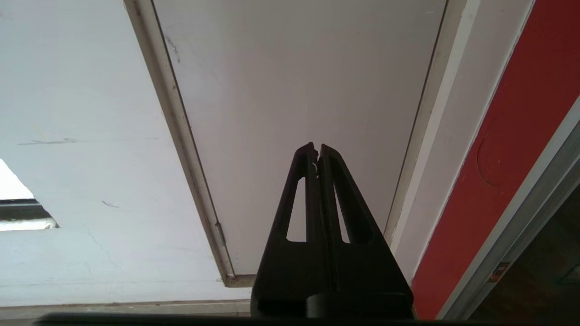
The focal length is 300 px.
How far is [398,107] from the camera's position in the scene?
2.005ft

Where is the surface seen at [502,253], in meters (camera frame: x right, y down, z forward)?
(0.423, 0.177, 0.585)

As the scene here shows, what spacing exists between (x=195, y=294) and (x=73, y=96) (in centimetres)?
77.1

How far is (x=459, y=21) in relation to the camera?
50.5 centimetres

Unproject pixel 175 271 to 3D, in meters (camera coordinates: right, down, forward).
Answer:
(-0.372, 0.343, 0.945)

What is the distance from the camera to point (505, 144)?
528 mm

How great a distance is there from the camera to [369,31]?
0.515m

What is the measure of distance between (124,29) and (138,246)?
0.614m

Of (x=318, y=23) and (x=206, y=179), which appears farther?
(x=206, y=179)

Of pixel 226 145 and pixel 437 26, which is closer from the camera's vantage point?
pixel 437 26

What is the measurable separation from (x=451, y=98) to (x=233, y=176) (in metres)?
0.497

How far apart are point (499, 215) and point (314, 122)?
0.396m

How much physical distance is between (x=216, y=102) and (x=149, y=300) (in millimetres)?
868

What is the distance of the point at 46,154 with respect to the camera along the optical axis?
2.089 feet

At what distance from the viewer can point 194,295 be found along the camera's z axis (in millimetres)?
1048

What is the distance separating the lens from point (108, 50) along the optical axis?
49.8cm

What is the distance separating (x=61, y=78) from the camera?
52.7 centimetres

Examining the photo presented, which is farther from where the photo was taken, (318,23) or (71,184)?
(71,184)

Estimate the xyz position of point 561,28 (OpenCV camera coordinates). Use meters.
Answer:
(0.381, -0.192, 0.415)

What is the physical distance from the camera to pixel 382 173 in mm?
725

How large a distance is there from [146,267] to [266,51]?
780mm
